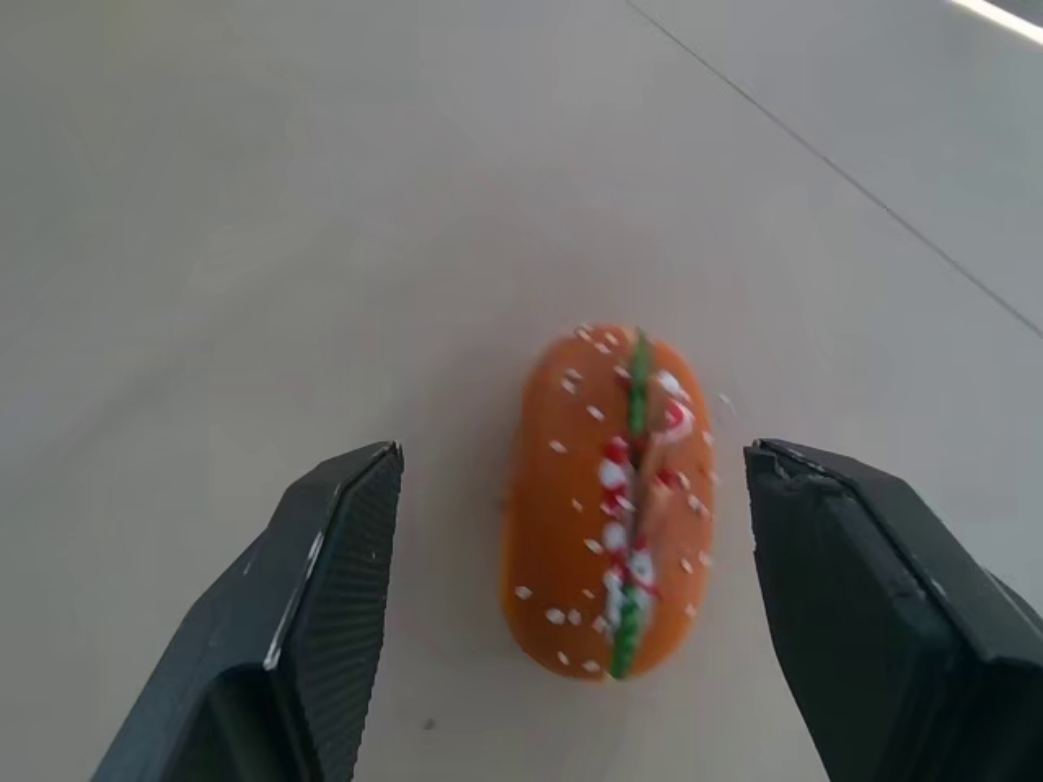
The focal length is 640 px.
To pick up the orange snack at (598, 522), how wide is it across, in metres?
I'd estimate 0.05 m.
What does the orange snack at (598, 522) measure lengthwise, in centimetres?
My estimate is 8 cm.
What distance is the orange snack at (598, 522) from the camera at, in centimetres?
That's 13 cm.
